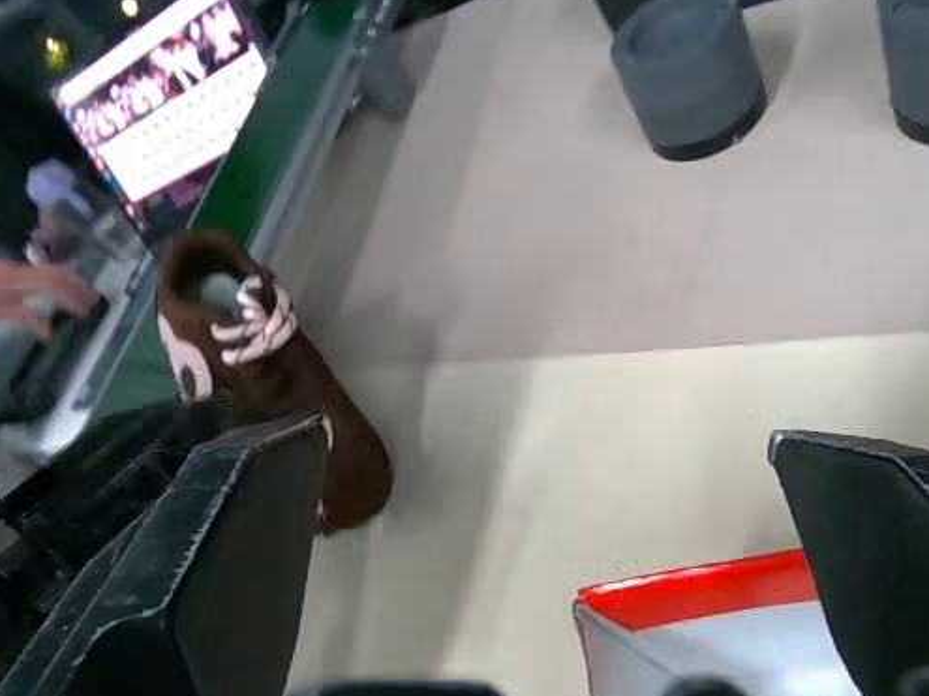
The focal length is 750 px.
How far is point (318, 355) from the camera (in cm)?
33.0
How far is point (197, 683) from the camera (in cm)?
6.0
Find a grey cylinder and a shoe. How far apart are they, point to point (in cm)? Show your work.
Grey cylinder: pixel (684, 60), depth: about 31.4 cm
Shoe: pixel (233, 342), depth: about 30.9 cm
Gap in the image plane: about 22.4 cm
Depth gap = 31.4 - 30.9 = 0.5 cm
Total distance = sqrt(gap in the image plane^2 + depth gap^2) = sqrt(22.4^2 + 0.5^2) = 22.4 cm
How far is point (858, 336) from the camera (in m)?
0.253
